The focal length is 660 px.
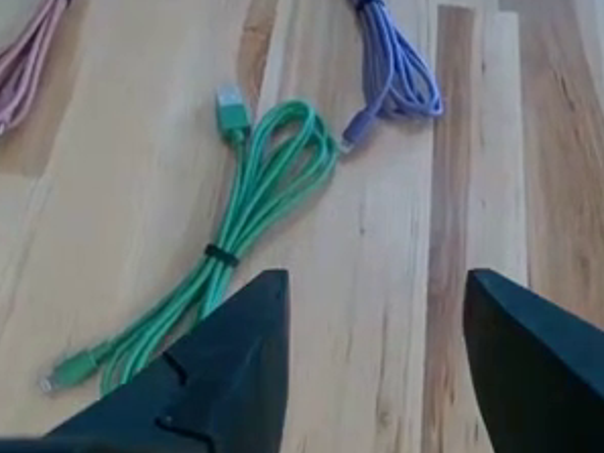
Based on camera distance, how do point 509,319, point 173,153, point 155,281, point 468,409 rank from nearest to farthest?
point 509,319 → point 468,409 → point 155,281 → point 173,153

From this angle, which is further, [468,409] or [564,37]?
[564,37]

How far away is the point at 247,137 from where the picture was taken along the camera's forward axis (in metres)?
0.32

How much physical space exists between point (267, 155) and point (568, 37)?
17.8 cm

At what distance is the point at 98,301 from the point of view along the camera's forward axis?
28.8cm

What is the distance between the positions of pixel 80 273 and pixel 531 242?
7.95 inches

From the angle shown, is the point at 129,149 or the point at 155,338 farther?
the point at 129,149

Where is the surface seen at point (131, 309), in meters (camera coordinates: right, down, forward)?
(-0.073, 0.035, 0.287)

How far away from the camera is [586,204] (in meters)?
0.30

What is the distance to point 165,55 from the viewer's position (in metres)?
0.34

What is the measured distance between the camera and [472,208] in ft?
1.00

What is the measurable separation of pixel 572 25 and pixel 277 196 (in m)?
0.19

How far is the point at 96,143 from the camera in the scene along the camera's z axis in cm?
32.1

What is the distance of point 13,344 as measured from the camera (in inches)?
11.07

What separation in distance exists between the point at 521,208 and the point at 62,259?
210mm

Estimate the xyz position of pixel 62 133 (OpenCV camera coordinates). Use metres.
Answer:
(-0.117, -0.046, 0.323)

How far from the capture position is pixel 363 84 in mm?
333

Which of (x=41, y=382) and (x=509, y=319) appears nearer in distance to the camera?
(x=509, y=319)

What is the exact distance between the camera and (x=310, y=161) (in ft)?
1.02

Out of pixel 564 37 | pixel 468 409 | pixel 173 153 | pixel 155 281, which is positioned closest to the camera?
pixel 468 409

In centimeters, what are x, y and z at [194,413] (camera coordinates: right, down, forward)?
(-1.0, 1.7, 6.3)

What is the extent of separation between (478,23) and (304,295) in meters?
0.18

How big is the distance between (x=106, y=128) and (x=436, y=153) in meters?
0.16
